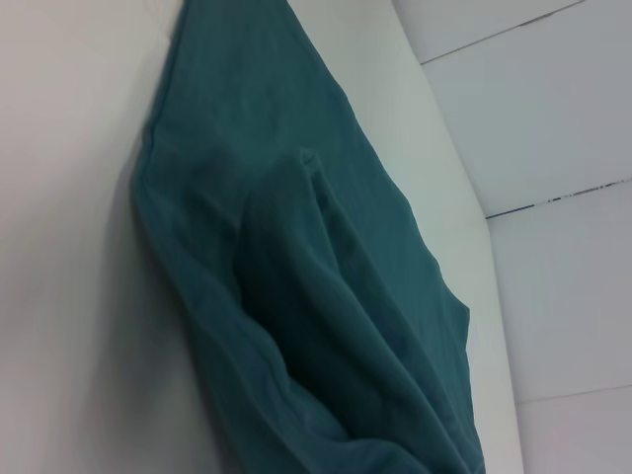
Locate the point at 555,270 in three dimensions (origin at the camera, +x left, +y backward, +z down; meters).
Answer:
(-0.416, -1.025, 0.049)

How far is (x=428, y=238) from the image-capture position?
67.3 centimetres

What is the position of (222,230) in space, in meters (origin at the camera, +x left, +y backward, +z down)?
(0.041, -0.284, -0.005)

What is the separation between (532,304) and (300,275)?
0.837 metres

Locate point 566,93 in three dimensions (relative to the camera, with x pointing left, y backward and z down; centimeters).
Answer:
(-38.8, -91.8, -22.4)

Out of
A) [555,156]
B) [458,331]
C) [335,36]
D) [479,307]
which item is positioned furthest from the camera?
[555,156]

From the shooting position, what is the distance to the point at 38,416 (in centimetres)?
17.9

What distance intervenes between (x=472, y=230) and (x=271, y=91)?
0.652 metres

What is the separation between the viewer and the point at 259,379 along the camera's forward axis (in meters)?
0.255

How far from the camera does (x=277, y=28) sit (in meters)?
0.420

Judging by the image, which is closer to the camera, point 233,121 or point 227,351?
point 227,351

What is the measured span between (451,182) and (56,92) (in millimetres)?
749

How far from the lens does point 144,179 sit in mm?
245

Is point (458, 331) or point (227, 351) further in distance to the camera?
point (458, 331)

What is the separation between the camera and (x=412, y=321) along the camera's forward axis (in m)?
0.533

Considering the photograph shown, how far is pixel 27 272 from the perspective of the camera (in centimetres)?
18.8

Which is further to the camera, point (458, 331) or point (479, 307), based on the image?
point (479, 307)

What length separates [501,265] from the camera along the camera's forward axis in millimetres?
1085

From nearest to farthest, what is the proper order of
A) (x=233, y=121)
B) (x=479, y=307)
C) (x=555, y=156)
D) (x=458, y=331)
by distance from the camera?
(x=233, y=121) < (x=458, y=331) < (x=479, y=307) < (x=555, y=156)

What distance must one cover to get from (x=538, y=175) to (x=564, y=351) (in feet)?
1.011

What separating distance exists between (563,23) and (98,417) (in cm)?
83.4

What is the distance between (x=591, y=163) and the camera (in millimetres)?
1023

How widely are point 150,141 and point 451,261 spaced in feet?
1.835
